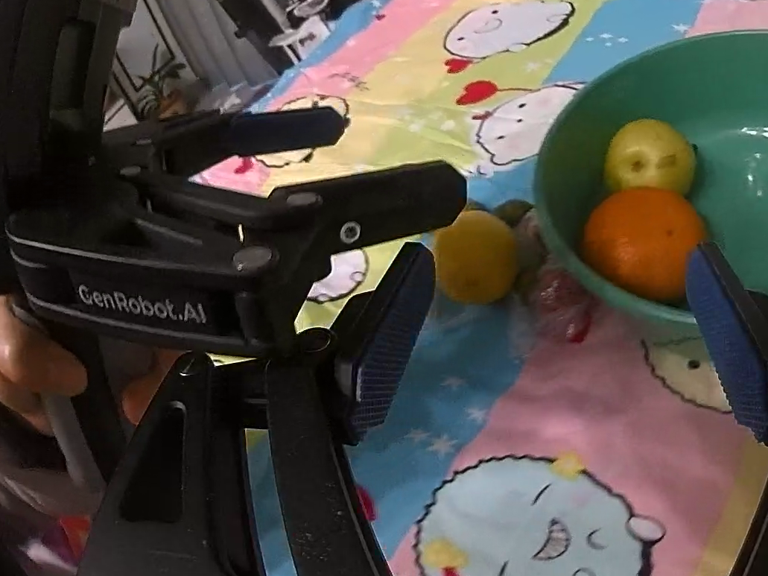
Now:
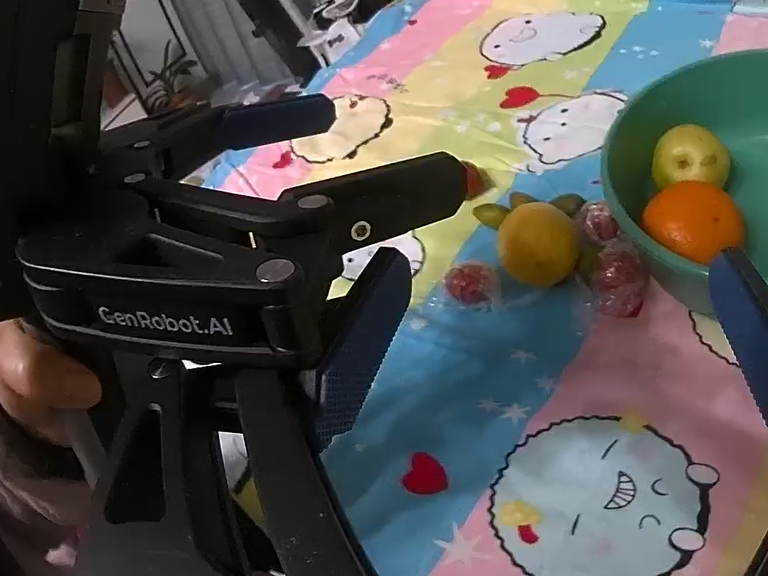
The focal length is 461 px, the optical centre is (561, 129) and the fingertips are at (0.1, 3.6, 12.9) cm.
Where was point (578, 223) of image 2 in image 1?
[519, 234]
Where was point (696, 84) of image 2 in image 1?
[660, 71]
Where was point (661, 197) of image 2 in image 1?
[607, 205]
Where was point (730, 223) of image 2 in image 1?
[687, 237]
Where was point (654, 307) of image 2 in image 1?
[601, 331]
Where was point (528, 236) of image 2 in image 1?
[461, 248]
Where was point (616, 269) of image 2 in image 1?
[557, 288]
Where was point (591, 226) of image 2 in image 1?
[532, 237]
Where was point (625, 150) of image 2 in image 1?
[572, 149]
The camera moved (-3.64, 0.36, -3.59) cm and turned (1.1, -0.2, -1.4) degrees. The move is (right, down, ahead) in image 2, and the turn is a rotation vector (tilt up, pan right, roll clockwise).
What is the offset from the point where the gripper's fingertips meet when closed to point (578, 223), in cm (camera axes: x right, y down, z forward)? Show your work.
In image 1: (519, 234)
Lens distortion: small
Without the rotation = (519, 234) rotated by (-1.1, 0.2, 1.4) degrees = (518, 242)
Parallax in x = 518 - 578 = -60 px
Pixels from centre = 518 - 561 = -43 px
Depth = (focal length · move right - pixels from centre · move ahead) / parallax = (461 · (-3.64) - (-43) · (-3.59)) / (-60) = (-1678.04 - 154.37) / (-60) = -1832.41 / (-60) = 30.5 cm
Right of the camera ≈ 1.2 cm
Down from the camera ≈ 6.4 cm
Offset = (right, down, depth) - fingertips = (1.2, 6.4, 30.5) - (0.1, 3.6, 12.9) = (1.1, 2.8, 17.6) cm
Would the fingertips close on that exact spot? no
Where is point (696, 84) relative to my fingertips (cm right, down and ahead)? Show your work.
In image 1: (660, 71)
Lens distortion: too large to triangulate
Depth by eye ≈ 33.2 cm
Right of the camera ≈ 10.1 cm
Down from the camera ≈ -3.3 cm
Offset = (right, down, depth) - fingertips = (10.1, -3.3, 33.2) - (0.1, 3.6, 12.9) = (10.0, -6.9, 20.3) cm
Would the fingertips close on that exact spot? no
